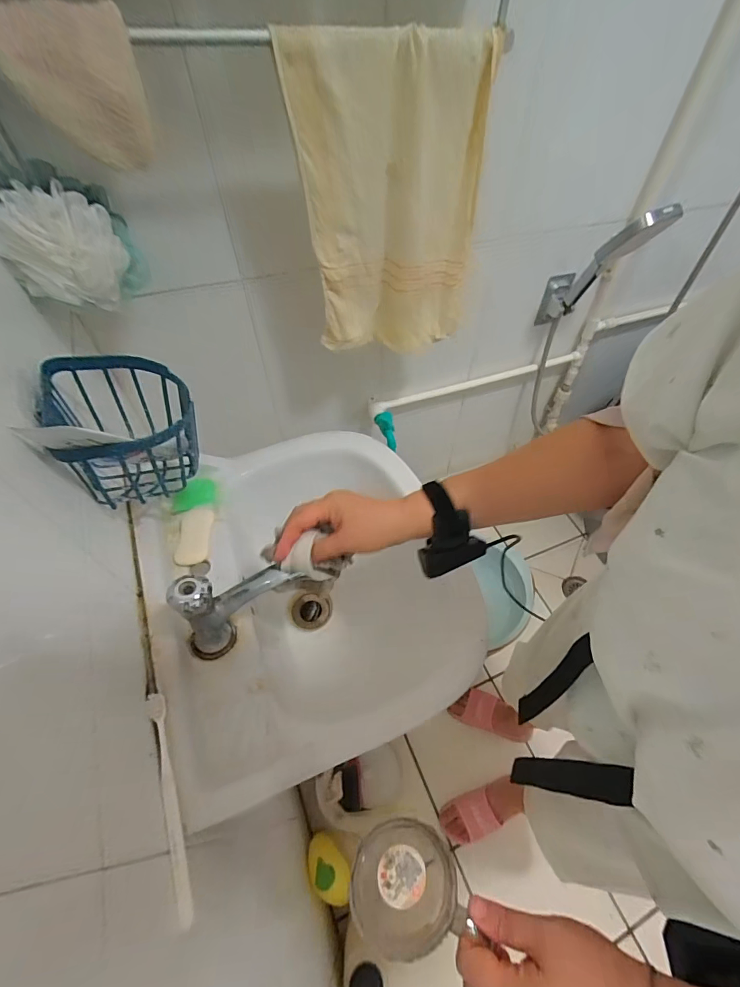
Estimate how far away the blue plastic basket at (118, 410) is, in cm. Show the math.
Opposite edges: (37, 423), (196, 423)
True size ≈ 17.6 cm
Size in the image = 196 - 37 = 159 px
Focal length ≈ 410 px
Depth = focal length * true size / size in the image = 410 * 17.6 / 159 = 45.4 cm
